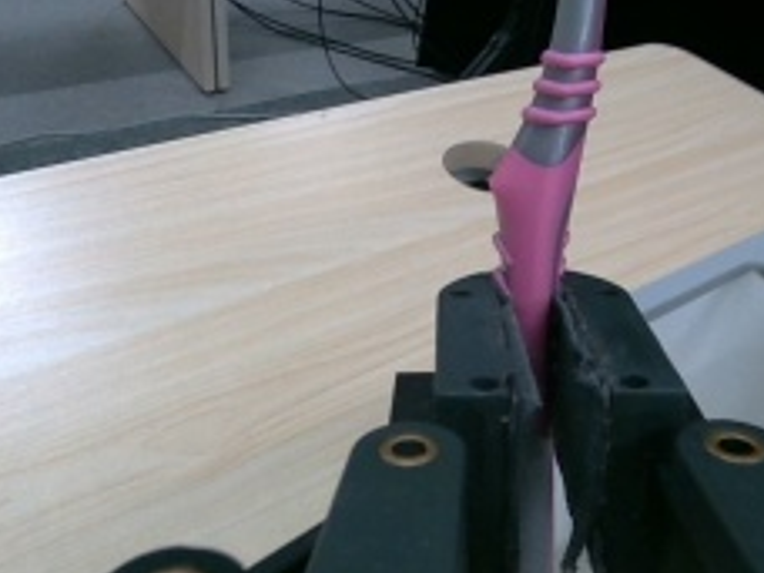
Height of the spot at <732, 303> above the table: 10.1 centimetres.
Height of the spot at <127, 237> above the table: 0.0 centimetres.
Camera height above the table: 20.6 centimetres.
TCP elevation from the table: 12.9 centimetres.
